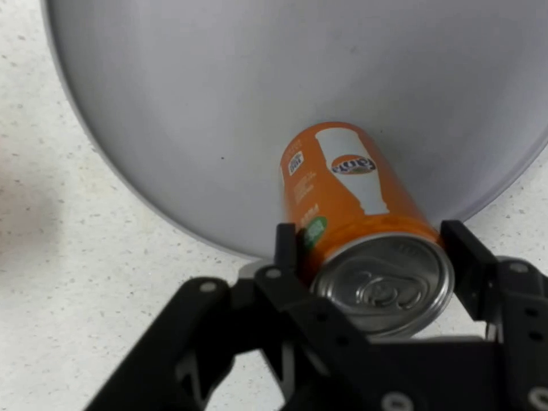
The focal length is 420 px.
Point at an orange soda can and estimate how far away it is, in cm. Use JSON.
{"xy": [377, 264], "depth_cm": 14.8}
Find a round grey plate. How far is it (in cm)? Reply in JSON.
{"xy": [201, 77], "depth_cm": 20.8}
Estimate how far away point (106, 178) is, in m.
0.230
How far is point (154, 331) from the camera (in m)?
0.096
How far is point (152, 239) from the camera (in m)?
0.252
